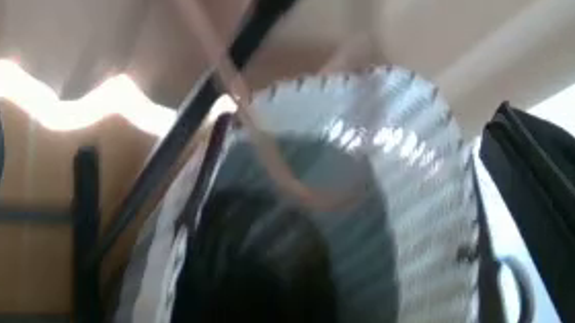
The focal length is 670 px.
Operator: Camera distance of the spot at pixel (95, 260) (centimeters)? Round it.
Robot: approx. 97 centimeters
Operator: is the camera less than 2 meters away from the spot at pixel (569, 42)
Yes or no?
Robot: yes
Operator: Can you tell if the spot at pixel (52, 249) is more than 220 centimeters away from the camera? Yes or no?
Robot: no
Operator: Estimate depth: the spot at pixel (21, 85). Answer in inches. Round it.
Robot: approx. 39 inches
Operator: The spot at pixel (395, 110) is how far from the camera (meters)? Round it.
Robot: approx. 0.82 meters
